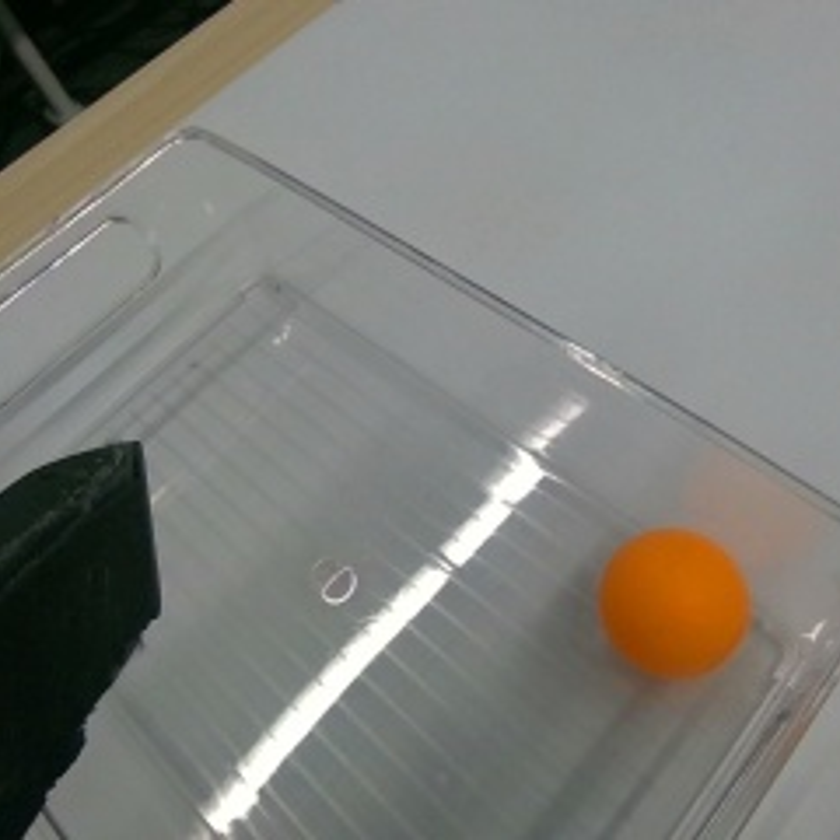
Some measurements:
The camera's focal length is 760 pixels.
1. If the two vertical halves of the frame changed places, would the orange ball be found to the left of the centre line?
yes
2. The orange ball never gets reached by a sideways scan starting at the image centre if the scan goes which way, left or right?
left
